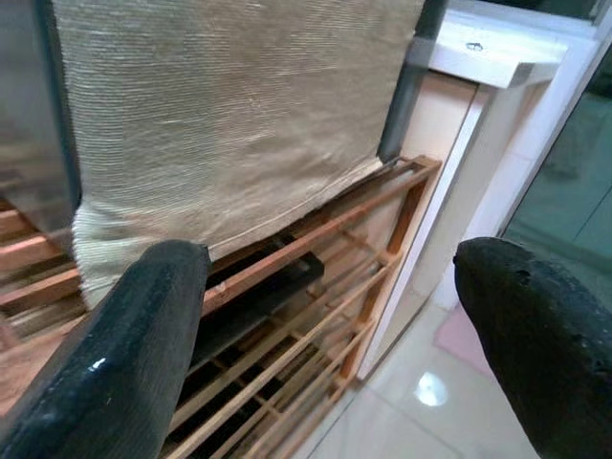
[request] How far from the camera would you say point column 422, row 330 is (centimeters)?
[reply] approximately 113.5 cm
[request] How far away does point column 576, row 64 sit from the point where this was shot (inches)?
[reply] approximately 35.0 in
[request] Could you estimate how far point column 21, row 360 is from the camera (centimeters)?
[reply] approximately 20.2 cm
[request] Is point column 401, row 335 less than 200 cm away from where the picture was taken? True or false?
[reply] true
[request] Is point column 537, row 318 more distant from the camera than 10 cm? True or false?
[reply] false
